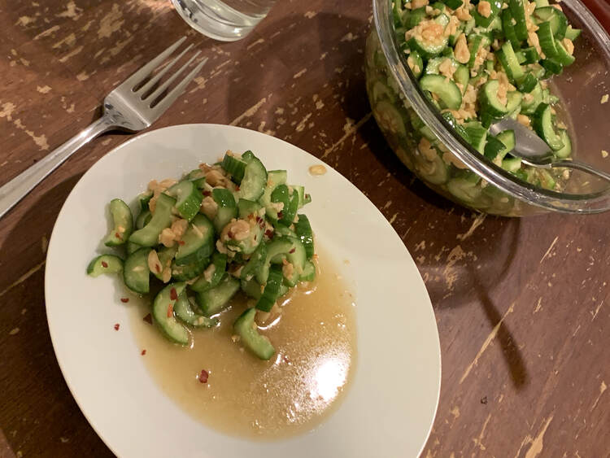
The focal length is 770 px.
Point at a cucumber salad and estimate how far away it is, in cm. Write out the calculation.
Position in the image: (212, 247)
Edge pixels: (87, 272), (310, 226)
Apparent span = sqrt((310 - 87)**2 + (272 - 226)**2) = 228 px
Actual span ~ 11.7 cm
Distance from the camera = focal length * actual span / apparent span = 770 * 11.7 / 228 = 39.5 cm
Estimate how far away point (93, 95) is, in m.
0.46
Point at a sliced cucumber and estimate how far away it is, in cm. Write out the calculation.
Position in the image: (168, 313)
Edge pixels: (165, 286), (176, 342)
Apparent span = sqrt((176 - 165)**2 + (342 - 286)**2) = 57 px
Actual span ~ 2.9 cm
Distance from the camera = focal length * actual span / apparent span = 770 * 2.9 / 57 = 39.2 cm
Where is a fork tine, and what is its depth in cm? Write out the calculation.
Position in the image: (150, 66)
Edge pixels: (122, 86), (185, 37)
Apparent span = sqrt((185 - 122)**2 + (86 - 37)**2) = 80 px
Actual span ~ 4.8 cm
Distance from the camera = focal length * actual span / apparent span = 770 * 4.8 / 80 = 46.2 cm
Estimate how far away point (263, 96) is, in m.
0.51
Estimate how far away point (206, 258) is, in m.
0.39
